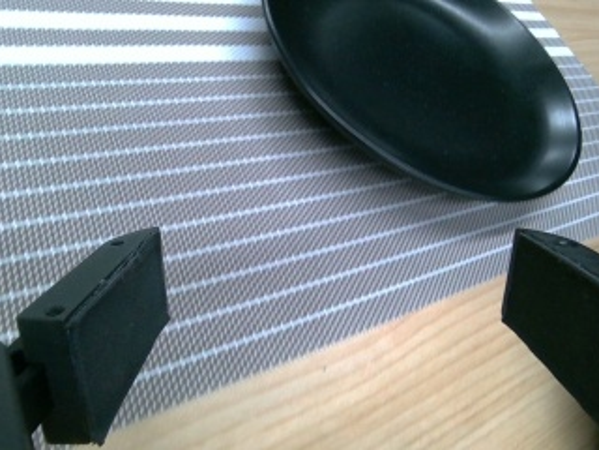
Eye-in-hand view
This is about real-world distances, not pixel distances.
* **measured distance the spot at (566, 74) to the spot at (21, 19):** 38.8 centimetres
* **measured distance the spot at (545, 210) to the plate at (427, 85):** 10.6 centimetres
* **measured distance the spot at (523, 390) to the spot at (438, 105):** 16.2 centimetres
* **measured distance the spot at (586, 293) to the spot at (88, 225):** 15.2 centimetres
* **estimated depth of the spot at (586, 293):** 7.3 centimetres
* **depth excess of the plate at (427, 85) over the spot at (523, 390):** 6.9 centimetres
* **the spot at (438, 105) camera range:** 24.7 centimetres
